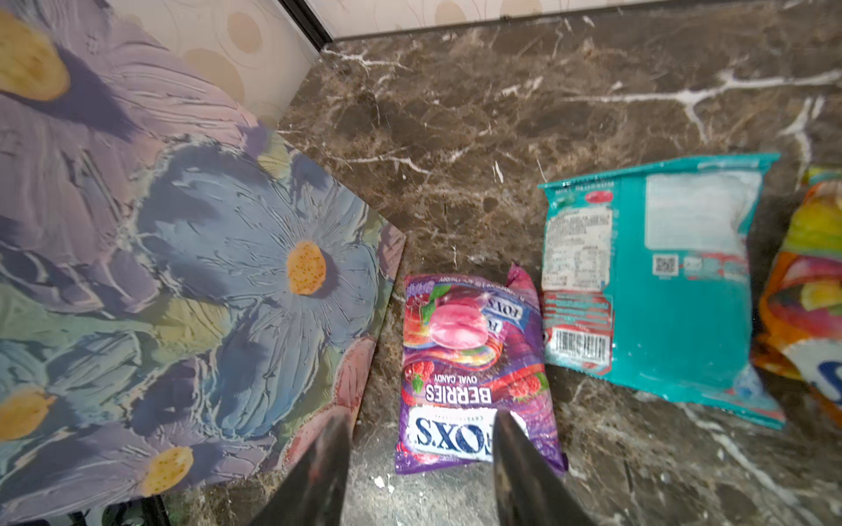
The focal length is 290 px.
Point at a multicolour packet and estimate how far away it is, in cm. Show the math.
Location: (472, 322)
Opposite edges: (403, 369), (544, 369)
Span in pixels = 544 - 403 = 141 px
Real span ≈ 10.7 cm
Distance from the camera = focal length · real span / span in pixels = 290 · 10.7 / 141 = 22.0 cm
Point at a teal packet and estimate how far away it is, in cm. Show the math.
Location: (644, 278)
Opposite edges: (659, 162), (663, 397)
Span in pixels = √((663 - 659)² + (397 - 162)²) = 235 px
Real span ≈ 14.7 cm
Distance from the camera = focal length · real span / span in pixels = 290 · 14.7 / 235 = 18.1 cm
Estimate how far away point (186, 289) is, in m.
0.146
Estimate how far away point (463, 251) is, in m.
0.293
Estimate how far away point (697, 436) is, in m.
0.179
